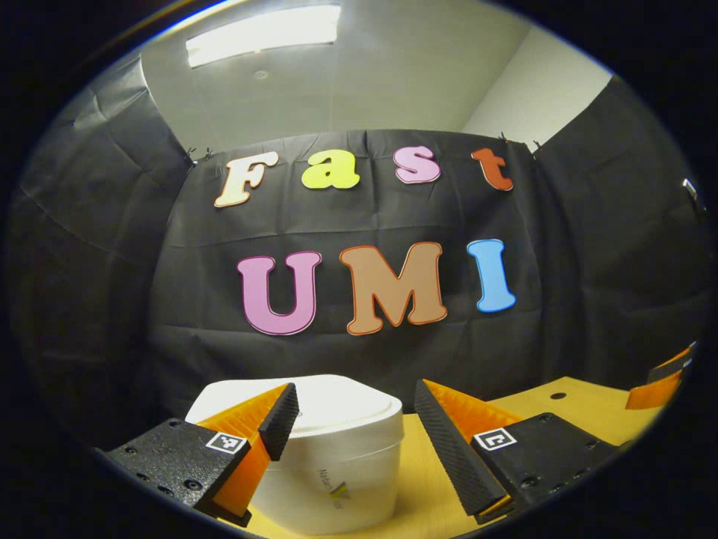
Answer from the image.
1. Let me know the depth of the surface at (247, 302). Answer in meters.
0.719 m
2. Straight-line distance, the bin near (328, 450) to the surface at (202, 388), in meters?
0.788 m
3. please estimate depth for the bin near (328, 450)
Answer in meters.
0.157 m
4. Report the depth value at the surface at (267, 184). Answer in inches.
33.4 in
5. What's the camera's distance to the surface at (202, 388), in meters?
0.626 m
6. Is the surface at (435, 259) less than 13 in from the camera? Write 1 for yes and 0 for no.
0
